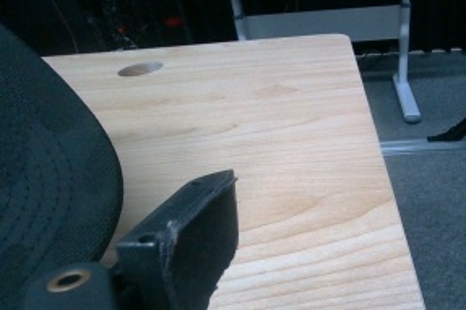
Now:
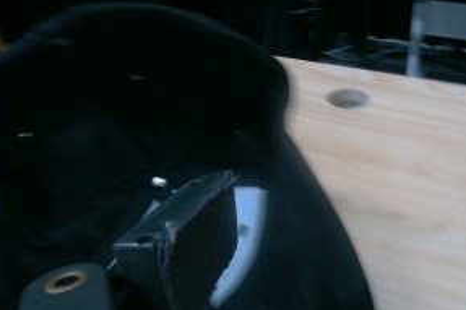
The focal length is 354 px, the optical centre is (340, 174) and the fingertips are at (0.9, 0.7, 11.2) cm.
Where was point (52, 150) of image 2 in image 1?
out of view
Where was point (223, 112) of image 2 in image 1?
out of view
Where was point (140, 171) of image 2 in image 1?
out of view
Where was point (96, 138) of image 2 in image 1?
out of view
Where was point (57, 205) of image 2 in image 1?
out of view
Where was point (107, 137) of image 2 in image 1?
out of view
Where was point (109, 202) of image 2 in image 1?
out of view
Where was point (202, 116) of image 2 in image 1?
out of view
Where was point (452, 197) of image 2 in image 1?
[245, 106]
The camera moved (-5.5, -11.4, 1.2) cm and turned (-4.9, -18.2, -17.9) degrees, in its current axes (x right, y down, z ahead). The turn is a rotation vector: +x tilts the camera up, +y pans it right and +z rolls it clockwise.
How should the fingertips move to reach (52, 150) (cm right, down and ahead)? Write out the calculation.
In image 1: out of view, so can't triangulate
Depth by eye: about 21.7 cm
Right of the camera = (x - centre x) * depth / focal length = (52 - 340) * 21.7 / 354 = -17.7 cm
Down from the camera = (y - centre y) * depth / focal length = (150 - 174) * 21.7 / 354 = -1.5 cm
From the fingertips = (right, down, depth) - fingertips = (-17.7, -1.5, 21.7) - (0.9, 0.7, 11.2) = (-18.6, -2.2, 10.5) cm
Would closing now pinch that exact spot? no
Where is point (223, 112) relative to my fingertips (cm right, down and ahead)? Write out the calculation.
In image 1: out of view, so can't triangulate
Depth by eye: about 22.4 cm
Right of the camera = (x - centre x) * depth / focal length = (223 - 340) * 22.4 / 354 = -7.4 cm
Down from the camera = (y - centre y) * depth / focal length = (112 - 174) * 22.4 / 354 = -3.9 cm
From the fingertips = (right, down, depth) - fingertips = (-7.4, -3.9, 22.4) - (0.9, 0.7, 11.2) = (-8.3, -4.6, 11.2) cm
Would closing now pinch that exact spot? no
